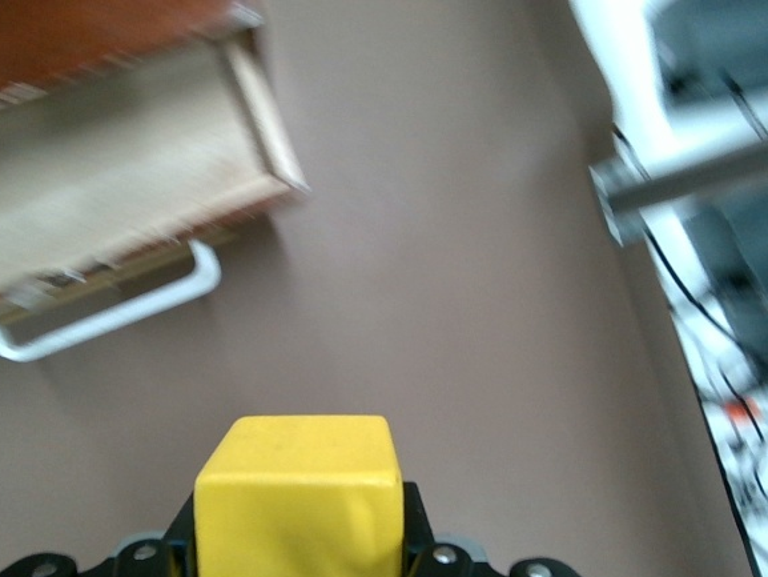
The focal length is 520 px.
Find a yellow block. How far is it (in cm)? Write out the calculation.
Location: (298, 493)
Edges: (197, 527), (402, 527)
Size in the image = 402 - 197 = 205 px
Actual size: about 4.9 cm
Depth = focal length * actual size / size in the image = 520 * 4.9 / 205 = 12.4 cm
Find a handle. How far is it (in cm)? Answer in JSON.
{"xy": [204, 279], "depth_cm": 37.6}
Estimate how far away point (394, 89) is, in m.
0.537
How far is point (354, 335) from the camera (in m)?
0.543
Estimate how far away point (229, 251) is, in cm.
52.5
